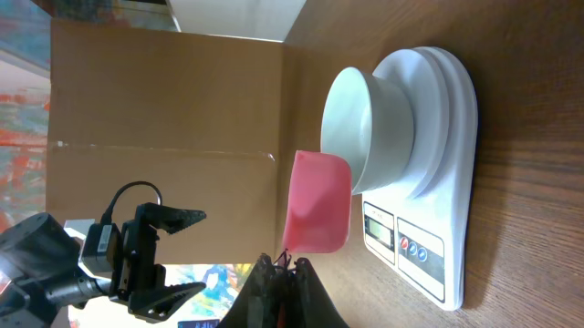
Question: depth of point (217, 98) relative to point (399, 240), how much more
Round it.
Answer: 75 cm

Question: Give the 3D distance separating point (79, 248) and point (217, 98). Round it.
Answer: 76 cm

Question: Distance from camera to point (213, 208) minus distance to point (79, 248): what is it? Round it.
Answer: 70 cm

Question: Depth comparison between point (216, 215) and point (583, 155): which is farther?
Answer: point (216, 215)

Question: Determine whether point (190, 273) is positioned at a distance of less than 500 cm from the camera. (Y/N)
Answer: Y

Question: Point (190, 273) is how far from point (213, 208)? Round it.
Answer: 196 cm

